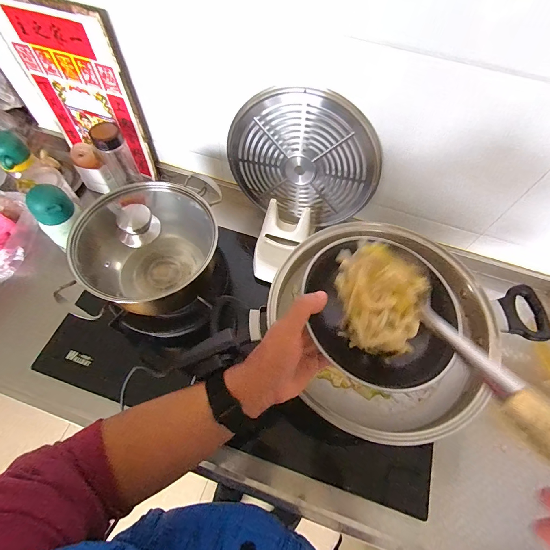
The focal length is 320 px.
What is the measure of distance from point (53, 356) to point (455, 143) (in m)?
0.845

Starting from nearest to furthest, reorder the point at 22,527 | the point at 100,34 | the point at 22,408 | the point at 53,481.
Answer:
the point at 22,527 → the point at 53,481 → the point at 100,34 → the point at 22,408

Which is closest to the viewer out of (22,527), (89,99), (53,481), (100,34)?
(22,527)

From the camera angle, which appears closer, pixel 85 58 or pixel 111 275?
pixel 111 275

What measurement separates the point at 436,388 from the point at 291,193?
1.550 ft

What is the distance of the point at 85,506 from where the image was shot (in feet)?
0.902

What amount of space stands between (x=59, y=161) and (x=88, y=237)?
492mm

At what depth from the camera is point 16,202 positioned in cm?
72.5

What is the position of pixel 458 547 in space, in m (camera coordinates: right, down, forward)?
(0.300, 0.445, 0.516)

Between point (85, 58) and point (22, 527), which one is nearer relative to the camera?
point (22, 527)

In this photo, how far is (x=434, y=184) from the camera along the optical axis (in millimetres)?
615

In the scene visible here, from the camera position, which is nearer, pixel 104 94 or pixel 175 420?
pixel 175 420

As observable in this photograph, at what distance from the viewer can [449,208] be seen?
64.9 cm

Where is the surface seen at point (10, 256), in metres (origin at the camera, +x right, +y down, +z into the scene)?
(-0.589, -0.041, 0.702)

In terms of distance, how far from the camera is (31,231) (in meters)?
0.736

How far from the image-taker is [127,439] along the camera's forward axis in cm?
30.0

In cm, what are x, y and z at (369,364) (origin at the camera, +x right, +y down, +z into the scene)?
(12.2, 11.6, 40.7)

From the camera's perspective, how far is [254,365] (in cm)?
32.5

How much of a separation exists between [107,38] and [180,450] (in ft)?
2.230

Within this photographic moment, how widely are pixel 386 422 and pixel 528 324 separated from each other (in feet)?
0.910

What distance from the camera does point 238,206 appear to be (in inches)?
38.88

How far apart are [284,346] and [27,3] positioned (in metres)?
0.767

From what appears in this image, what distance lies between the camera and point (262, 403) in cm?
32.8
